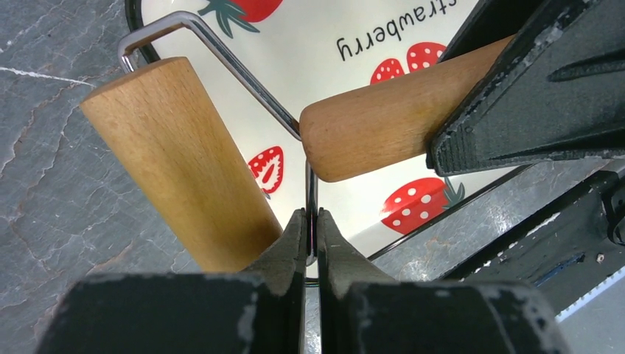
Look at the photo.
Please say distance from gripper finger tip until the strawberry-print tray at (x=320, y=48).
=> About 5.8 inches
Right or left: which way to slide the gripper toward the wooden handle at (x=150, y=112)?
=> Left
